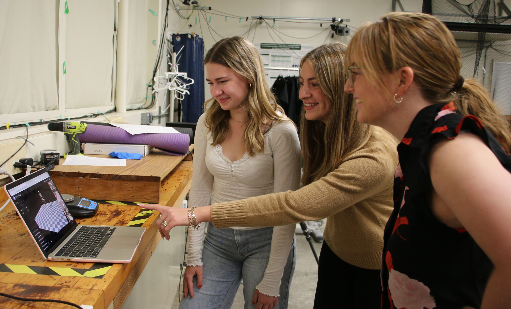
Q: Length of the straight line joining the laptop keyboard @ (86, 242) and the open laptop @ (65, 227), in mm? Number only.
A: 87
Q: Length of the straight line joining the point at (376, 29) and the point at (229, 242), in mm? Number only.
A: 870
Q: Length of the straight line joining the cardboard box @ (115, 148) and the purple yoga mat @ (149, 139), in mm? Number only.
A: 155
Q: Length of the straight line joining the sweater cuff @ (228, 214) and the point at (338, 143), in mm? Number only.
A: 405
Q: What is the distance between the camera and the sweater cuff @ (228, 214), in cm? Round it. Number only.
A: 111
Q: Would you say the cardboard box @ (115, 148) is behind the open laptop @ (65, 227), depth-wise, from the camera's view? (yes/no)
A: Yes.
